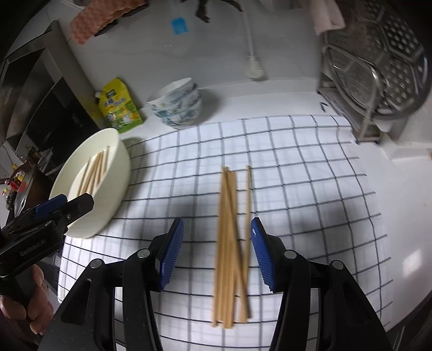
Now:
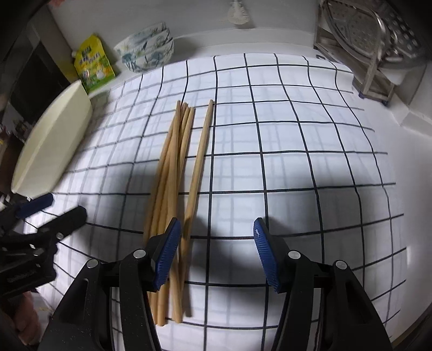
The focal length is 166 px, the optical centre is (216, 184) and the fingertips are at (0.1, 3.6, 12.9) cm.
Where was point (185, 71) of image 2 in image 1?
[219, 133]
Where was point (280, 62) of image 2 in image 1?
[294, 125]
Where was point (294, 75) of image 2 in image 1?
[306, 137]
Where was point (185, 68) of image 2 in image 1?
[219, 130]
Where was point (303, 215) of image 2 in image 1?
[315, 247]
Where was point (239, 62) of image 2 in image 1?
[263, 126]
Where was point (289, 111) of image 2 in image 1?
[304, 173]
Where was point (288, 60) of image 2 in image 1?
[300, 122]
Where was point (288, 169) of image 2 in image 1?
[305, 218]
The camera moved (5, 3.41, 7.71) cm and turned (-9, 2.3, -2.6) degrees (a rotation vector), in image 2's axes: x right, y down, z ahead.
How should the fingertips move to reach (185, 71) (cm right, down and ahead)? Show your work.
In image 1: (219, 133)
Lens distortion: too large to triangulate
Estimated depth ≈ 22.1 cm
Right of the camera ≈ -5.1 cm
Down from the camera ≈ -18.2 cm
From the fingertips = (right, down, depth) − fingertips = (-5.1, -18.2, 22.1) − (0.1, 3.6, 12.9) = (-5.2, -21.8, 9.2) cm
If I closed now, would that point be between the fingertips? no
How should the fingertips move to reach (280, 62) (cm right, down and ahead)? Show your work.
In image 1: (294, 125)
Lens distortion: too large to triangulate
Estimated depth ≈ 18.2 cm
Right of the camera ≈ 9.2 cm
Down from the camera ≈ -17.8 cm
From the fingertips = (right, down, depth) − fingertips = (9.2, -17.8, 18.2) − (0.1, 3.6, 12.9) = (9.1, -21.4, 5.3) cm
If I closed now, would that point be between the fingertips? no
